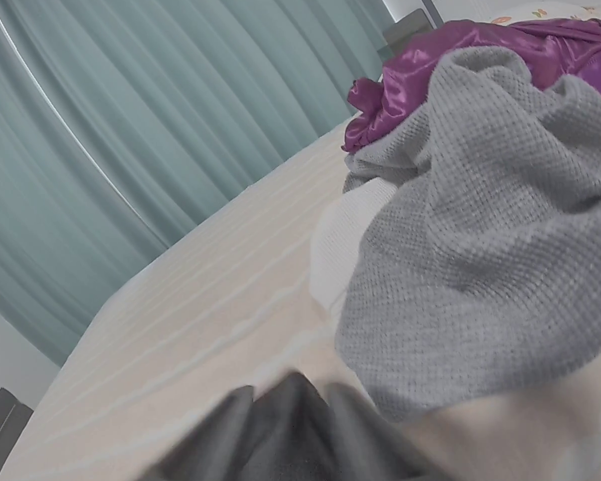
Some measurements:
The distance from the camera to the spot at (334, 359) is 16cm.
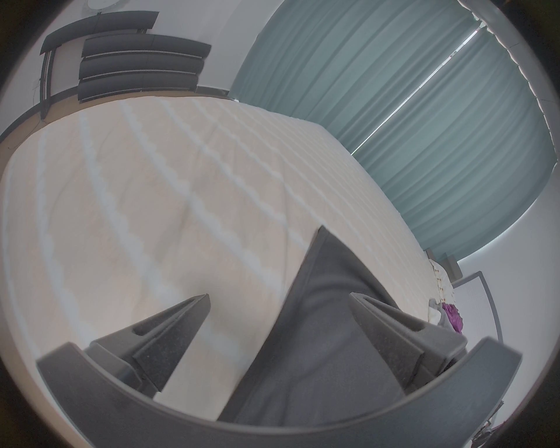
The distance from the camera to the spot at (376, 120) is 100cm.
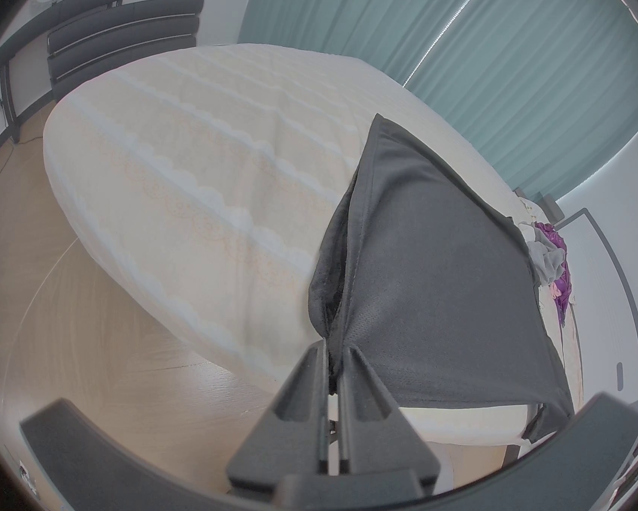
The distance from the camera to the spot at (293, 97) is 25cm.
